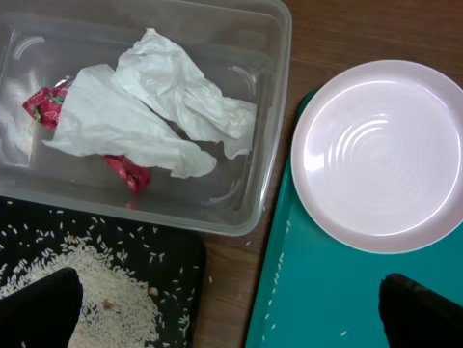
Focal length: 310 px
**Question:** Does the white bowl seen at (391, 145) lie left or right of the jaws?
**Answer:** Right.

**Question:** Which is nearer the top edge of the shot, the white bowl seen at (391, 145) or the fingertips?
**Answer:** The white bowl seen at (391, 145).

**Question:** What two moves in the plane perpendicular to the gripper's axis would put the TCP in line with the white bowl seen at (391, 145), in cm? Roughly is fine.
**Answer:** 16 centimeters right / 4 centimeters down.

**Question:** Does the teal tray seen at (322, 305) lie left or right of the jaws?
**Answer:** Right.

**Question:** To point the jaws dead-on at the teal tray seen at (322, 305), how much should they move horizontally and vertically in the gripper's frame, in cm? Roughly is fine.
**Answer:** 9 centimeters right / 19 centimeters down.

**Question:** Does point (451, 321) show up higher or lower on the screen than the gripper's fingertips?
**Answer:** Lower.

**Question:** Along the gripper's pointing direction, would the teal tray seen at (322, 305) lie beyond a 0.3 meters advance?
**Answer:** No.

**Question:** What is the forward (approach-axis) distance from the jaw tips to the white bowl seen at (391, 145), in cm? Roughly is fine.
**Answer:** 23 centimeters.

